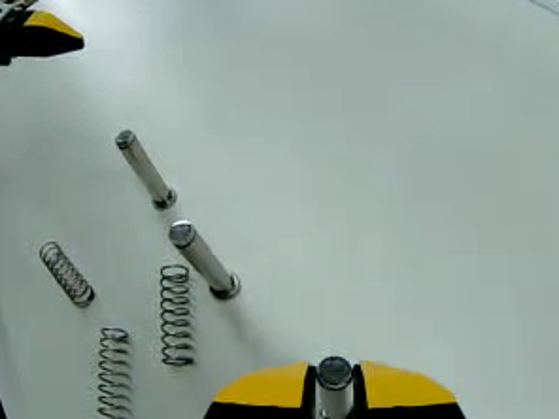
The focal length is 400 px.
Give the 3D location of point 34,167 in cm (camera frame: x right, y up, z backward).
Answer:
(-21.6, 3.2, -30.1)

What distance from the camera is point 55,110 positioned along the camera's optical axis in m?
0.342

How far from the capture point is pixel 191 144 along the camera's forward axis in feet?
0.898

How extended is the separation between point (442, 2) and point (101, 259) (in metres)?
0.367

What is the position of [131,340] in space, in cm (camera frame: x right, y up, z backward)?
(-8.3, -7.2, -20.2)

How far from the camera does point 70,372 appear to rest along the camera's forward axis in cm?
19.6

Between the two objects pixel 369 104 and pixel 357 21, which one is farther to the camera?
pixel 357 21

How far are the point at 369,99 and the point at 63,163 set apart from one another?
248 millimetres

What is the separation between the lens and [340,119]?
260mm

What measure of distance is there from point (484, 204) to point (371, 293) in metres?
0.084

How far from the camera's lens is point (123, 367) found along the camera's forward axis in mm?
193

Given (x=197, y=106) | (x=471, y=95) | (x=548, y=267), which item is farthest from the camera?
(x=197, y=106)

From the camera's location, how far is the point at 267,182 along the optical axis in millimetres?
243

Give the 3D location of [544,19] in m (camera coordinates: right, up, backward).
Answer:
(0.254, 0.184, -0.292)

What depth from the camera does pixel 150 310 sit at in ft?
0.689

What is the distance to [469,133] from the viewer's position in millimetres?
234

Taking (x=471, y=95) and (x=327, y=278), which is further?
(x=471, y=95)

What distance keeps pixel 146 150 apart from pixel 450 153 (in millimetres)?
210

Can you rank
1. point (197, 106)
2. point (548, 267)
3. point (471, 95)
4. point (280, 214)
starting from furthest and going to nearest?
point (197, 106)
point (471, 95)
point (280, 214)
point (548, 267)

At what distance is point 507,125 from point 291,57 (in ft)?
0.581

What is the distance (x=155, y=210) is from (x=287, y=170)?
0.088 meters

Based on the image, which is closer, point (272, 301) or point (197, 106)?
point (272, 301)

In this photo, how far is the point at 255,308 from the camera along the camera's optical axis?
200 millimetres
